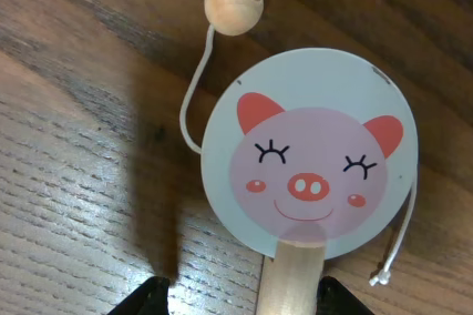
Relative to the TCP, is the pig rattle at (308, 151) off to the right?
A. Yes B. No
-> A
